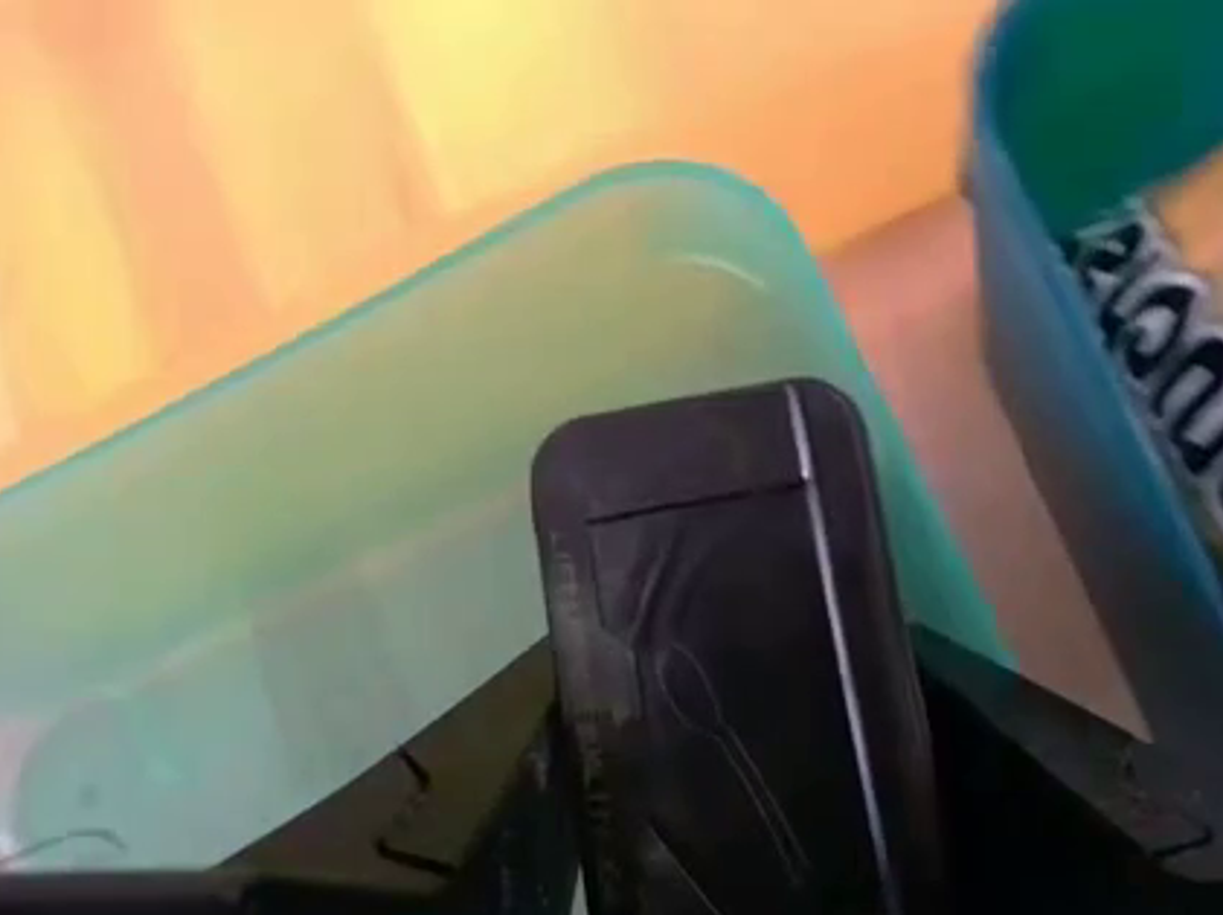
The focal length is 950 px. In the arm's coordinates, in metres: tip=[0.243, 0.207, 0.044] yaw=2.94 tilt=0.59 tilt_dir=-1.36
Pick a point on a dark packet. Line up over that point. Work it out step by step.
Dark packet: pixel (745, 698)
Going straight down, the gripper lands at: (758, 679)
Offset right in the picture: about 0.004 m
Offset up in the picture: about -0.001 m
Picture right, in the arm's axes = (cos(yaw), sin(yaw)) = (cos(2.94), sin(2.94)) = (-0.980, 0.200)
Picture up, in the arm's axes = (-sin(yaw), cos(yaw)) = (-0.200, -0.980)
Move = offset right * picture right + offset up * picture up = 0.004 * (-0.980, 0.200) + (-0.001) * (-0.200, -0.980) = (-0.004, 0.002) m
Target = tip + move = (0.243, 0.207) + (-0.004, 0.002) = (0.239, 0.209) m
Length of the move = sqrt((-0.004)^2 + 0.002^2) = 0.004 m
Lined up already (within 0.02 m)? 0.004 < 0.02, so yes
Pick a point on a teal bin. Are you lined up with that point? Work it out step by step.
Teal bin: pixel (323, 553)
Going straight down, the gripper lands at: (758, 679)
Offset right in the picture: about -0.095 m
Offset up in the picture: about 0.025 m
Picture right, in the arm's axes = (cos(yaw), sin(yaw)) = (cos(2.94), sin(2.94)) = (-0.980, 0.200)
Picture up, in the arm's axes = (-sin(yaw), cos(yaw)) = (-0.200, -0.980)
Move = offset right * picture right + offset up * picture up = -0.095 * (-0.980, 0.200) + 0.025 * (-0.200, -0.980) = (0.088, -0.044) m
Target = tip + move = (0.243, 0.207) + (0.088, -0.044) = (0.331, 0.163) m
Length of the move = sqrt(0.088^2 + (-0.044)^2) = 0.098 m
Lined up (within 0.02 m)? 0.098 >= 0.02, so no
